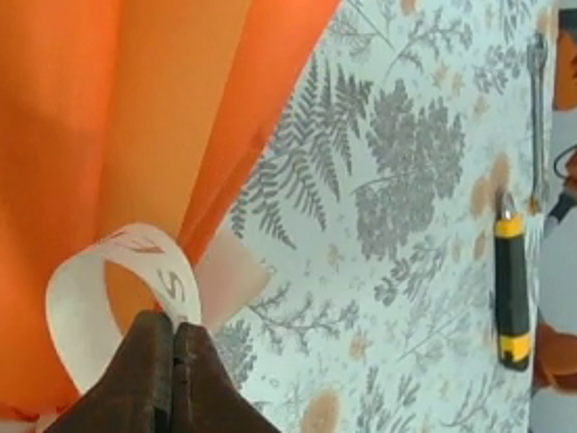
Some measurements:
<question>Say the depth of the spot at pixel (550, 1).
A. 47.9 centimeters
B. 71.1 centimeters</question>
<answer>B.</answer>
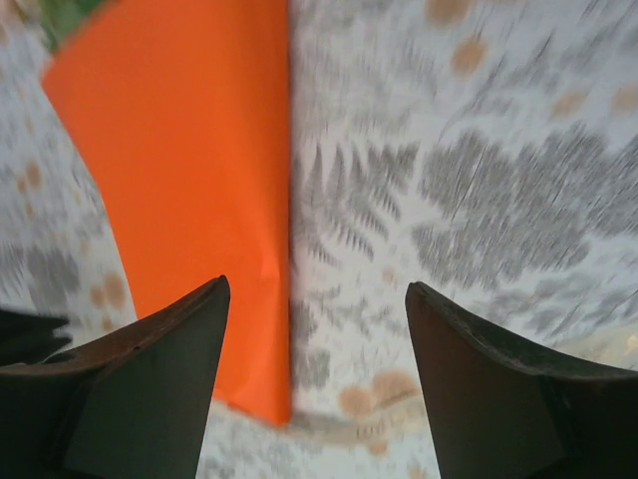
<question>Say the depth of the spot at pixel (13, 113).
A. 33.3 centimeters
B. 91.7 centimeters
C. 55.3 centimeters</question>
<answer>C.</answer>
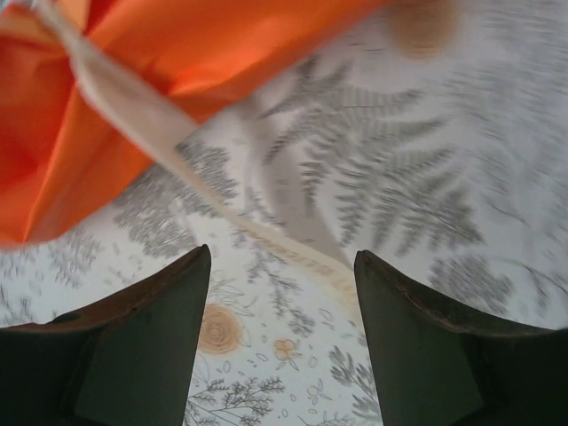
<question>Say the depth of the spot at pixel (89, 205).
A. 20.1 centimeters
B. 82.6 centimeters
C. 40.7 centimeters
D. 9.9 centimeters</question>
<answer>A.</answer>
